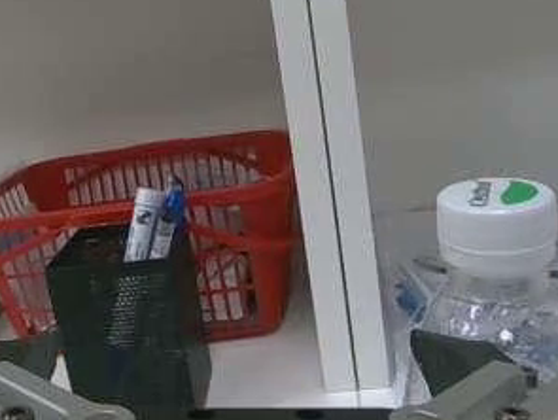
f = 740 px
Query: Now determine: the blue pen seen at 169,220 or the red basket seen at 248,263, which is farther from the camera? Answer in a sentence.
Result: Of the blue pen seen at 169,220 and the red basket seen at 248,263, the one with the larger depth is the red basket.
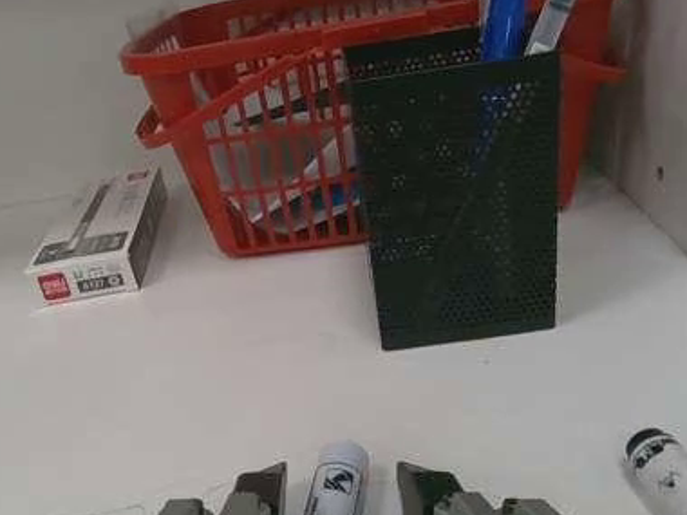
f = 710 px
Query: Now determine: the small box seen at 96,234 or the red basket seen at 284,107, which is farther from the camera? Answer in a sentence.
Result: Of the small box seen at 96,234 and the red basket seen at 284,107, the one with the larger depth is the small box.
